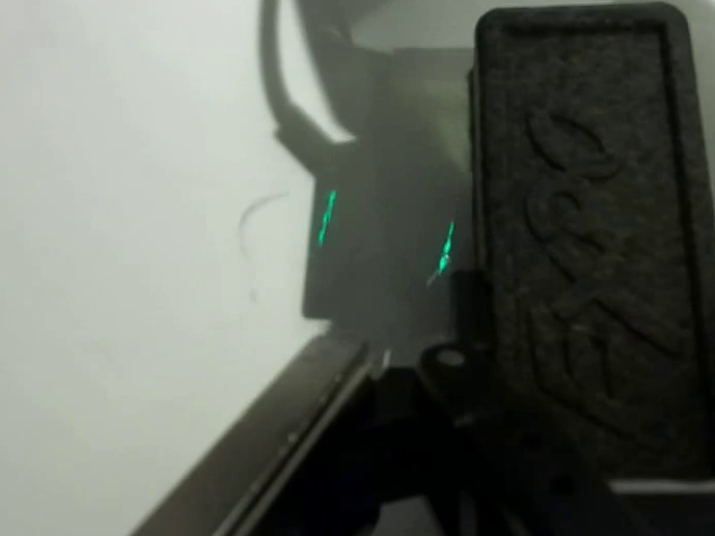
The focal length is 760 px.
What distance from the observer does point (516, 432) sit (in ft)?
0.312

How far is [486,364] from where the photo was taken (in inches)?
4.76

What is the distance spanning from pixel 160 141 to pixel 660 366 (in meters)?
0.155

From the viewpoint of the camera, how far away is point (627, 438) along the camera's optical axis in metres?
0.136

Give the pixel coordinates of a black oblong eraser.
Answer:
(602,207)

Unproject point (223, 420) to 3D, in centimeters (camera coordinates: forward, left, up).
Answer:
(19.3, 3.2, -3.7)

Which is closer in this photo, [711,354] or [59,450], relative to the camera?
[711,354]

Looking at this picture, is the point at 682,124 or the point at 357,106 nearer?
the point at 682,124

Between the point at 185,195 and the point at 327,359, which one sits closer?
the point at 327,359

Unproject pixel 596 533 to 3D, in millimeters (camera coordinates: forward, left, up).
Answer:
(75, -24, -27)

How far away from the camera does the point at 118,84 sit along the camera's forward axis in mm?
239

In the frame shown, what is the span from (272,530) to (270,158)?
14.6 centimetres

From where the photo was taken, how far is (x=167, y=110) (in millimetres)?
234

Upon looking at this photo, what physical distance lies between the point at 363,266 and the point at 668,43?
0.096m

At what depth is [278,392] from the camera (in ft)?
0.379

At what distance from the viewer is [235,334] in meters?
0.202

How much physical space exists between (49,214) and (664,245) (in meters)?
0.163

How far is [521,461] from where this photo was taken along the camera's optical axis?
0.090m
